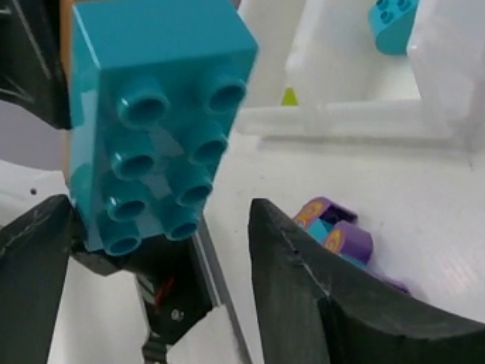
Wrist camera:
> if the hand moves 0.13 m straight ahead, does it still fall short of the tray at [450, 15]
Yes.
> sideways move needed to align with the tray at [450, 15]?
Roughly 0.186 m right for the tray at [450, 15].
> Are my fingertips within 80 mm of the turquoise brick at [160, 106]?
Yes.
